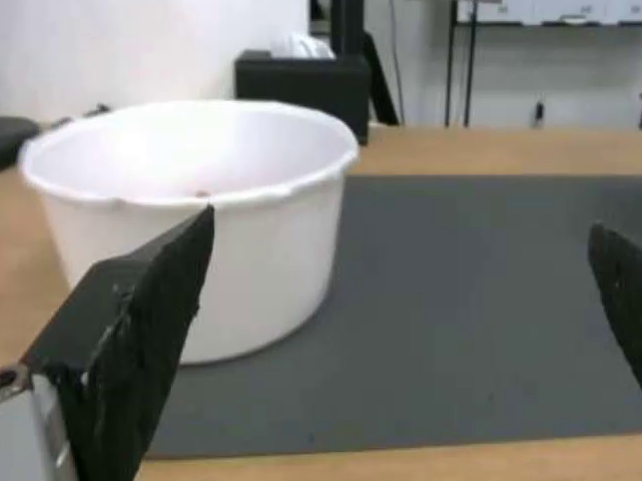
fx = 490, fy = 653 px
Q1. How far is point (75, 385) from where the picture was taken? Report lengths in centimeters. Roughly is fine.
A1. 8 centimeters.

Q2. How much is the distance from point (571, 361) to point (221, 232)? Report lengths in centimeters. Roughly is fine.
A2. 24 centimeters.

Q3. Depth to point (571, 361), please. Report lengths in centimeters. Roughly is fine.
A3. 31 centimeters.

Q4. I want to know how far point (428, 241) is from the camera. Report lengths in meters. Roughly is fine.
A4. 0.46 meters.

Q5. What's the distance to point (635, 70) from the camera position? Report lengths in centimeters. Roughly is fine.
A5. 300 centimeters.

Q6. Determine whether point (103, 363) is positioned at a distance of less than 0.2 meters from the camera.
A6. Yes.

